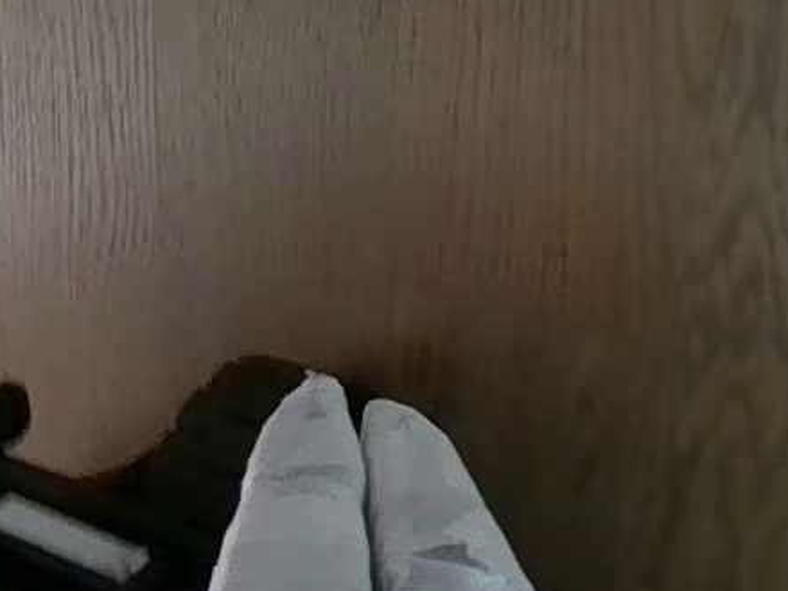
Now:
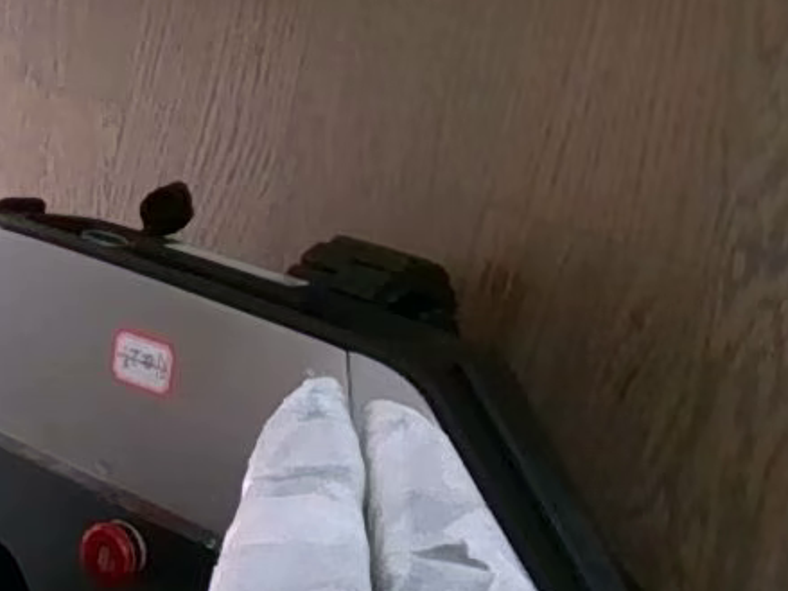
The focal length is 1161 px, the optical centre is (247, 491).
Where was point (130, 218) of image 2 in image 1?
[20, 294]
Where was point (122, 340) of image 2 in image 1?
out of view
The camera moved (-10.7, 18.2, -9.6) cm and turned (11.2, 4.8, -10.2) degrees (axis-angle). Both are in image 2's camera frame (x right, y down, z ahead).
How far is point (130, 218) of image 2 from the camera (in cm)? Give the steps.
Same point in image 1: (20, 294)
Lens distortion: small
Without the rotation = (20, 294) rotated by (-11.2, -4.8, 10.2) degrees = (-59, 475)
Parallax in y = 475 - 218 = 257 px
Pixels from centre = 475 - 491 = -16 px
Depth = (focal length * move down - pixels from centre * move ahead) / parallax = (1161 * 18.2 - (-16) * (-9.6)) / 257 = (21130.2 - 153.6) / 257 = 20976.6 / 257 = 81.6 cm
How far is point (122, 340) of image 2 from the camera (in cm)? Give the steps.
Same point in image 1: out of view, so can't triangulate
Depth: about 49.2 cm
